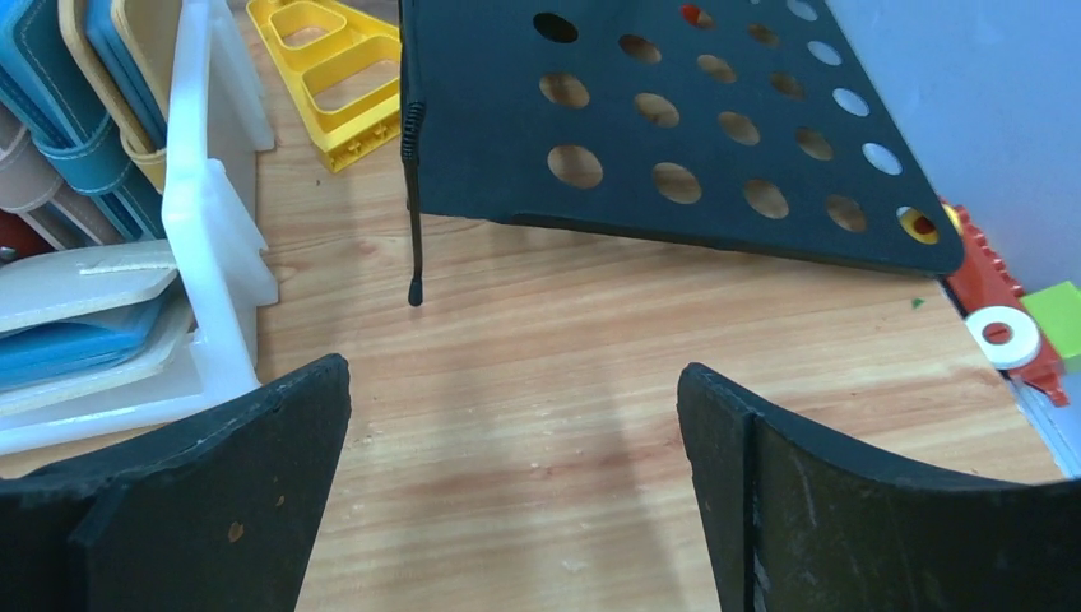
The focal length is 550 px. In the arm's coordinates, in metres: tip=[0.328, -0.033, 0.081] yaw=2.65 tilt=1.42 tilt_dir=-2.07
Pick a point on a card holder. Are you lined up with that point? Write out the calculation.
Card holder: pixel (46, 92)
Where the gripper would land if lowered straight down: (511, 444)
Offset right in the picture: about -0.144 m
Offset up in the picture: about 0.078 m
Picture right, in the arm's axes = (cos(yaw), sin(yaw)) = (cos(2.65), sin(2.65)) = (-0.882, 0.472)
Picture up, in the arm's axes = (-sin(yaw), cos(yaw)) = (-0.472, -0.882)
Move = offset right * picture right + offset up * picture up = -0.144 * (-0.882, 0.472) + 0.078 * (-0.472, -0.882) = (0.090, -0.137) m
Target = tip + move = (0.328, -0.033) + (0.090, -0.137) = (0.418, -0.170) m
Distance to move = sqrt(0.090^2 + (-0.137)^2) = 0.164 m
Lined up (within 0.02 m)? 0.164 >= 0.02, so no
